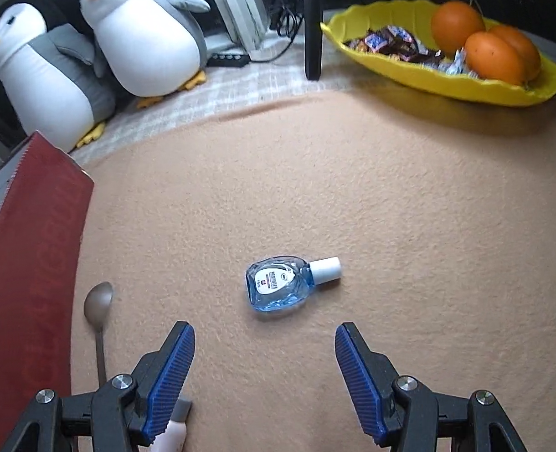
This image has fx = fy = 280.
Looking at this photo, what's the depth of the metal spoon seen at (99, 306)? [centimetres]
18.9 centimetres.
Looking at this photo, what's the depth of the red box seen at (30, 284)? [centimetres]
16.3 centimetres.
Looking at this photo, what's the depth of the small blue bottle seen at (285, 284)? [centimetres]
15.7 centimetres.
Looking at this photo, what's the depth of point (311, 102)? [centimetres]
25.2 centimetres.
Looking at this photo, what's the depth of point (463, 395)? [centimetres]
11.5 centimetres.
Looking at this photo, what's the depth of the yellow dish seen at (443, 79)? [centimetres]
17.2 centimetres.
